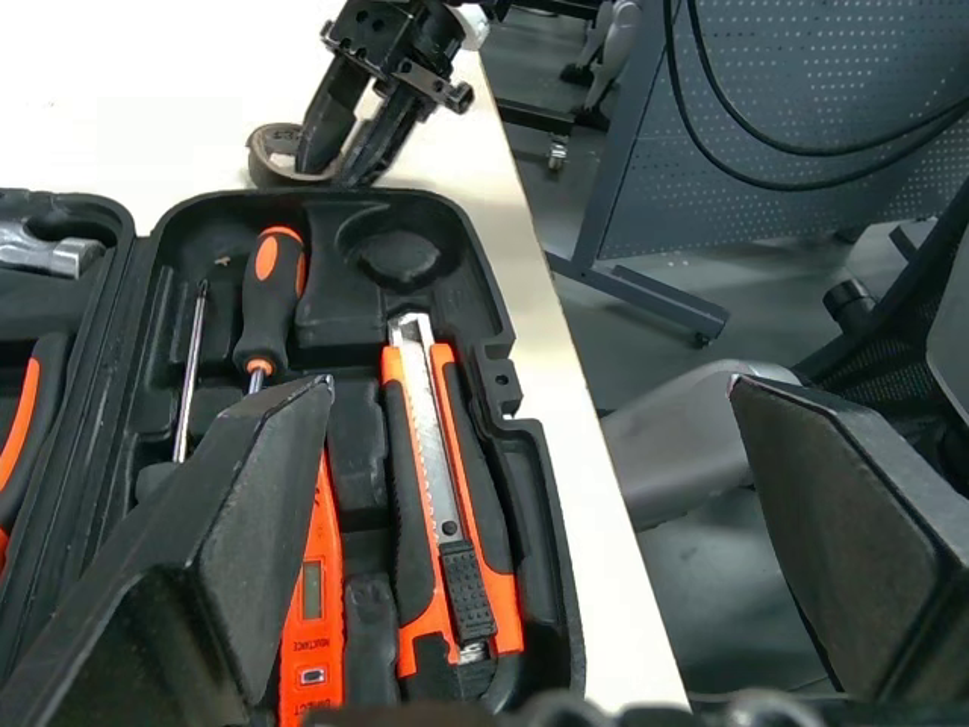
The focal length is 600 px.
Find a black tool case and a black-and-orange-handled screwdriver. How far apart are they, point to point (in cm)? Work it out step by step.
Black tool case: pixel (391, 253), depth ≈ 27.2 cm
Black-and-orange-handled screwdriver: pixel (274, 280), depth ≈ 24.3 cm
Difference across the image ≈ 4.6 cm
Depth difference = 27.2 − 24.3 = 2.9 cm
Distance = √(difference across the image² + depth difference²) = √(4.6² + 2.9²) = 5.4 cm
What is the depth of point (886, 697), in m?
0.065
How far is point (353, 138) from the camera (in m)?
0.301
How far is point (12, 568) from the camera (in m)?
0.158
